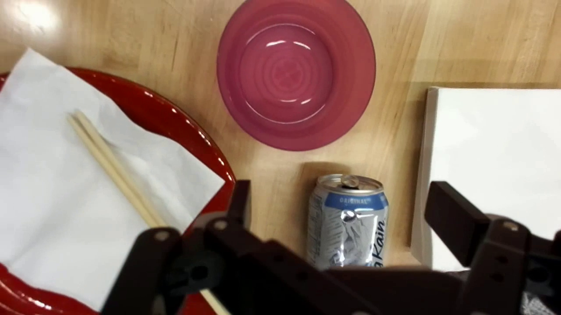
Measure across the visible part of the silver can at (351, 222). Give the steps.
Real size ≈ 6.1 cm
Opposite edges: (308, 221), (386, 223)
Size in pixels = √((386 − 308)² + (223 − 221)²) = 78 px
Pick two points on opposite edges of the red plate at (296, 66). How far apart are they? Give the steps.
Real size ≈ 13.4 cm
Opposite edges: (217, 75), (374, 75)
Size in pixels = 374 − 217 = 157 px
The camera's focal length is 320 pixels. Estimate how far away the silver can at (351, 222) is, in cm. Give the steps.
Depth = focal length × real size / size in pixels = 320 × 6.1 / 78 = 25.0 cm
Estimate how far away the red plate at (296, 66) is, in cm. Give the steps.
Depth = focal length × real size / size in pixels = 320 × 13.4 / 157 = 27.3 cm
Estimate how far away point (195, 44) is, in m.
0.26
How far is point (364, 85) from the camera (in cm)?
27.9
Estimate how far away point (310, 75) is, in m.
0.28
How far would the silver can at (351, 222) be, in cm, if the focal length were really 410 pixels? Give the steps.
Depth = focal length × real size / size in pixels = 410 × 6.1 / 78 = 32.1 cm
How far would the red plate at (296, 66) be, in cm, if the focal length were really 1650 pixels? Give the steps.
Depth = focal length × real size / size in pixels = 1650 × 13.4 / 157 = 140.8 cm
